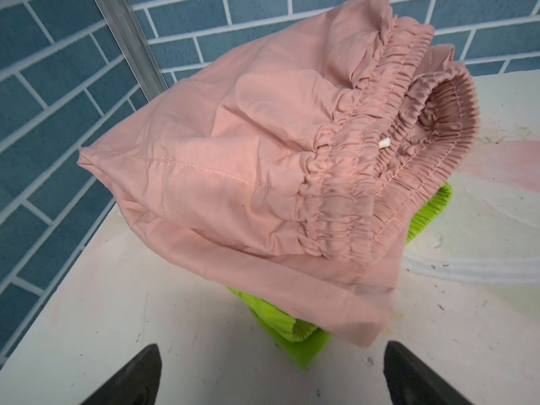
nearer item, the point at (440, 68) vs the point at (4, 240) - the point at (440, 68)
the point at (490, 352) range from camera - 13.1 cm
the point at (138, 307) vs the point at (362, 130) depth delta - 4.0 cm
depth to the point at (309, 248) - 14.3 cm
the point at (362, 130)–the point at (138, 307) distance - 21.5 cm
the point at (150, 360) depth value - 8.0 cm
